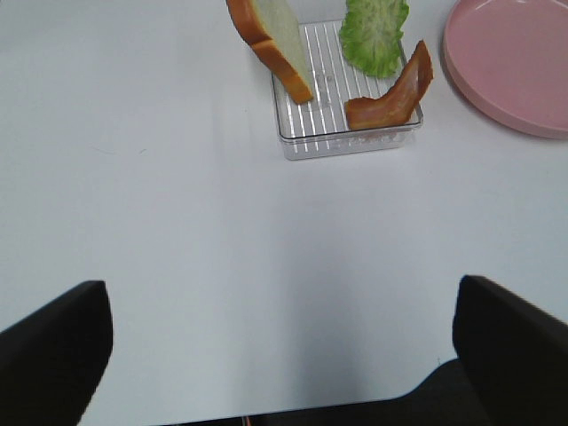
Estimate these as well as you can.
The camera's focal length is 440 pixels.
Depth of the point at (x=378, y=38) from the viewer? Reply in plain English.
Close to 46.6 centimetres.
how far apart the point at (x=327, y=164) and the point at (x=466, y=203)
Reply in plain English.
Roughly 13.7 centimetres in a straight line.
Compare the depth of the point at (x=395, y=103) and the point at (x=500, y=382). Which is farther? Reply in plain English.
The point at (x=395, y=103).
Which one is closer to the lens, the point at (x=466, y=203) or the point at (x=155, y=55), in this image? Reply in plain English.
The point at (x=466, y=203), it seems.
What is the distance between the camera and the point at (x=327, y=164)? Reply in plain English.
I'd estimate 43.6 centimetres.
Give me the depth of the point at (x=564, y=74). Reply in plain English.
The point at (x=564, y=74) sits about 46.7 centimetres away.
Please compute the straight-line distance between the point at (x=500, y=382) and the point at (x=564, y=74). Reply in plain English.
It comes to 47.4 centimetres.
